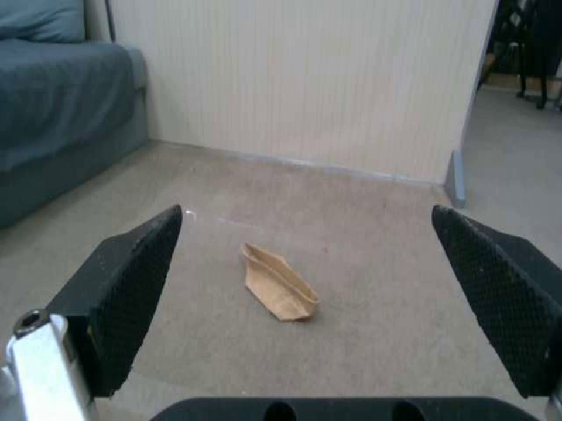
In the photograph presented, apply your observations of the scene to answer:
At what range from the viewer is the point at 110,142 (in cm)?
102.6

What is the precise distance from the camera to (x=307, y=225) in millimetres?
793

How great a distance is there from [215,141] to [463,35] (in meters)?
0.907

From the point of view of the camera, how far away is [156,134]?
48.86 inches

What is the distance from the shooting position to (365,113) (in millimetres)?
1022

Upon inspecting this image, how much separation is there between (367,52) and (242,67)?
447 millimetres

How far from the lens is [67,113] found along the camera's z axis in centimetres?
79.4

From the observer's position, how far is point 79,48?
2.996 feet

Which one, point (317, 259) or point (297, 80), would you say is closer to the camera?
point (317, 259)

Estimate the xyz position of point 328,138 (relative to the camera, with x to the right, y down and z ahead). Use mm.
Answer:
(171, -203, 1086)

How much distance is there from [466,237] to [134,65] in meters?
1.216

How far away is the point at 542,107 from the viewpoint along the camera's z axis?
241.1 centimetres

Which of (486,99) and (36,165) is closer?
(36,165)

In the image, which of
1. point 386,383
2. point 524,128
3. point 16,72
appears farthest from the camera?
point 524,128

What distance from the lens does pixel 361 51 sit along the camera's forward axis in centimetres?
95.0

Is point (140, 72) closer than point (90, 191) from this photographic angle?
No

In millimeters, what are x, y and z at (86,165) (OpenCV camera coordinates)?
(-643, -112, 935)

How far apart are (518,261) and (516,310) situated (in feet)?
0.035

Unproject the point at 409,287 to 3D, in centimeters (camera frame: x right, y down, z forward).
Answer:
(28.0, 12.8, 63.5)

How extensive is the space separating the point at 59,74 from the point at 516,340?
1.003 metres

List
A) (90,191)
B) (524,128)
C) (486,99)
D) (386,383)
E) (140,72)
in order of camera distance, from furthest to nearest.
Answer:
(486,99) → (524,128) → (140,72) → (90,191) → (386,383)

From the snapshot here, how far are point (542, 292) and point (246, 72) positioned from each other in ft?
3.572

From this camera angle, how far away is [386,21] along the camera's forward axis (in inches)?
35.40
